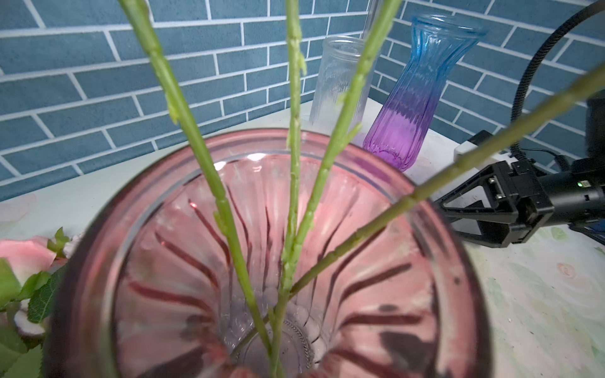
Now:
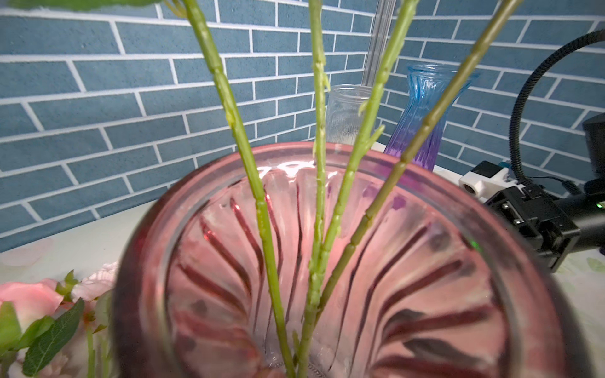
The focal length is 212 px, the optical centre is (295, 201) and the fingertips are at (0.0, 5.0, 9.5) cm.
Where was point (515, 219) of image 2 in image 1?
[497, 194]
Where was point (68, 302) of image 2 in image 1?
[62, 258]
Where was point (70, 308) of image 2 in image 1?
[64, 264]
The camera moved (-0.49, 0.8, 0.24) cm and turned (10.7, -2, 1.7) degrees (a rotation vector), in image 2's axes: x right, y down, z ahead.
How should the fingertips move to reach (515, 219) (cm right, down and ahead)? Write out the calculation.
Match in image 1: (497, 194)
Lens distortion: small
Without the rotation = (497, 194) rotated by (-10.7, 2, -1.7) degrees = (514, 228)
Disparity in y = 228 − 219 = 9 px, too small to triangulate
Estimated depth ≈ 22.2 cm
Right of the camera ≈ 23.1 cm
Down from the camera ≈ 1.6 cm
From the fingertips = (right, down, depth) − fingertips = (23.1, 1.6, 22.2) − (0.0, 5.0, 9.5) = (23.1, -3.4, 12.7) cm
Would closing now pinch that exact spot? no
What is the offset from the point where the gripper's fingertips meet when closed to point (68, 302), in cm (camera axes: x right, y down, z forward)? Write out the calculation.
Match in image 1: (62, 258)
Lens distortion: small
Without the rotation = (62, 258) rotated by (-10.7, 2, -1.7) degrees = (64, 307)
Disparity in y = 307 − 302 = 5 px, too small to triangulate
Estimated depth ≈ 21.6 cm
Right of the camera ≈ -23.3 cm
Down from the camera ≈ 9.5 cm
From the fingertips = (right, down, depth) − fingertips = (-23.3, 9.5, 21.6) − (0.0, 5.0, 9.5) = (-23.3, 4.5, 12.1) cm
Would closing now pinch that exact spot? no
